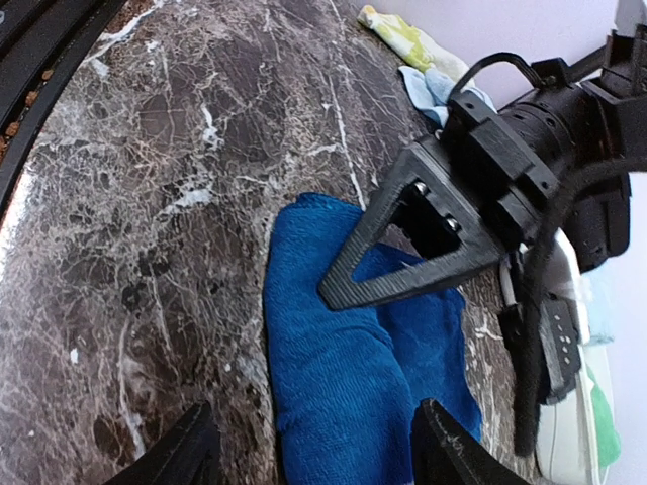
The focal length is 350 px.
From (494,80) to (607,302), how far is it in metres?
0.519

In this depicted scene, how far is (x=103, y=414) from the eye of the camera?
3.88 inches

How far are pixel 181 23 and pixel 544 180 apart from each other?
238mm

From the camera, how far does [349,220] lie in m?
0.165

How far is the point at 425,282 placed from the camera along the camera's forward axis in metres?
0.136

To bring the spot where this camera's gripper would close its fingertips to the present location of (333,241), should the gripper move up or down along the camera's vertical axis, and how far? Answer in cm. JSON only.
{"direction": "up", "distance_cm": 5.3}

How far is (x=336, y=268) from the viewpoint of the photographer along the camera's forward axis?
0.482ft

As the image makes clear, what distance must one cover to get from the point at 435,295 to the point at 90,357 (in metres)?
0.202

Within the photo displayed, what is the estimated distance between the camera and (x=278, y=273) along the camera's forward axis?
0.522 feet

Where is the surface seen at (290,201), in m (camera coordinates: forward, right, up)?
(0.199, -0.013, 0.024)

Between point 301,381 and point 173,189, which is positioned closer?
point 301,381

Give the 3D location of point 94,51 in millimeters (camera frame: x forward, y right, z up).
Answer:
(145, -122, 107)

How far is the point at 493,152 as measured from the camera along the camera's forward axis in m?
0.121

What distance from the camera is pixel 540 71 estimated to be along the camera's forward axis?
17.5 centimetres

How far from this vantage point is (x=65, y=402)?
91 mm

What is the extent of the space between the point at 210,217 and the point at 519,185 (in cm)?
13.8

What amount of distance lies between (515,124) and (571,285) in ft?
0.281

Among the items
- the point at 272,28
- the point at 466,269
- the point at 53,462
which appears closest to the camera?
the point at 53,462

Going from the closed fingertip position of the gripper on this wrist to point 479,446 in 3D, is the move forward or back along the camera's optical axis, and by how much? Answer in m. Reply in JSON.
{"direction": "back", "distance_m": 0.029}

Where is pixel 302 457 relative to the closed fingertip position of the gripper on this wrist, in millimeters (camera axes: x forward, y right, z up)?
(23, -5, -31)

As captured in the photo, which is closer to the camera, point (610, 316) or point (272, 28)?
point (272, 28)

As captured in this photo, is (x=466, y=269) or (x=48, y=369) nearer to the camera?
(x=48, y=369)

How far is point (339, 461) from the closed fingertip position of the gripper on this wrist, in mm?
36

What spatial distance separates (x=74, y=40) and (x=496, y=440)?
0.437 m

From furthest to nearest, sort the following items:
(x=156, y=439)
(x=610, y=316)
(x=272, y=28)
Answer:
(x=610, y=316) → (x=272, y=28) → (x=156, y=439)

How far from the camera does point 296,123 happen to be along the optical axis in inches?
9.07

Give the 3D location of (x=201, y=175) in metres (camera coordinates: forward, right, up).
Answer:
(0.166, -0.056, 0.034)
